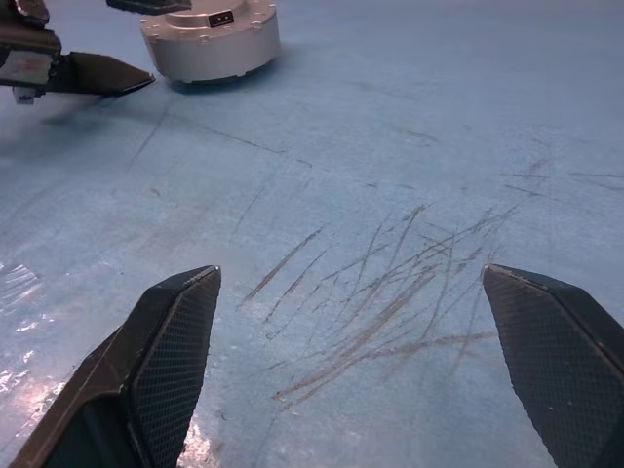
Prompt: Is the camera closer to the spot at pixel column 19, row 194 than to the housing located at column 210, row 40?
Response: Yes

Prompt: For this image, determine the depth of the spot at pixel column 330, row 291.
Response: 14.6 cm

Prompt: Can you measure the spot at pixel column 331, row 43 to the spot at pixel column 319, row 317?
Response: 25.7 cm

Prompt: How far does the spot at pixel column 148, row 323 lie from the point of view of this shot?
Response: 7.0 cm

